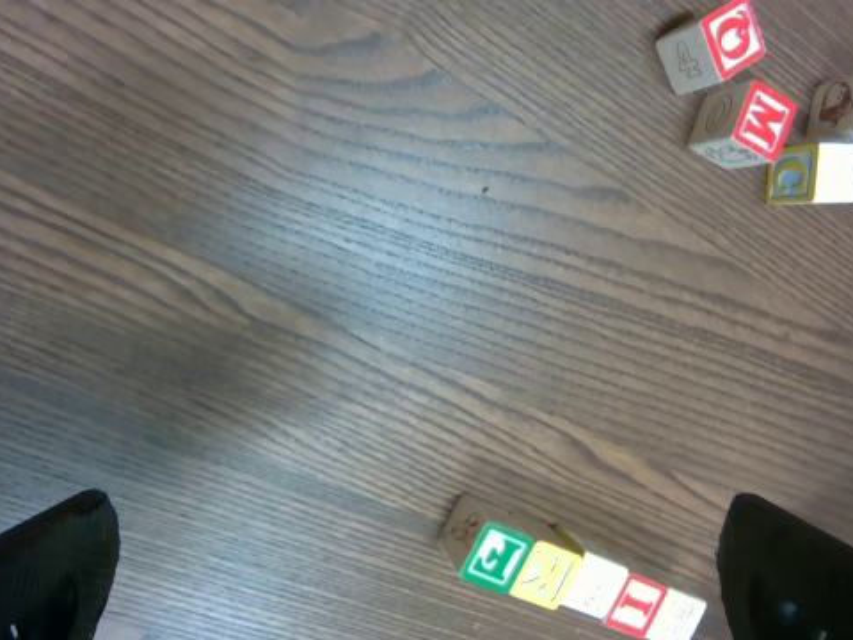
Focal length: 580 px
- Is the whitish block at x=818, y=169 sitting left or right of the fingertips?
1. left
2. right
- 2
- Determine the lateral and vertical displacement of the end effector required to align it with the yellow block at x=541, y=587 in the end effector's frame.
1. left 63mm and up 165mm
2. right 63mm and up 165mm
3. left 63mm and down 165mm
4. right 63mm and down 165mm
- 4
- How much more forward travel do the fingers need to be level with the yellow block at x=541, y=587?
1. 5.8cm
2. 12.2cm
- 2
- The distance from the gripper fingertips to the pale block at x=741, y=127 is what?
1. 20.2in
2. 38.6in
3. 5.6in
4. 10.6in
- 4
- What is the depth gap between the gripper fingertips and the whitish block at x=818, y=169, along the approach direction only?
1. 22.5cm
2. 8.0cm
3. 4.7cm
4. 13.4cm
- 1
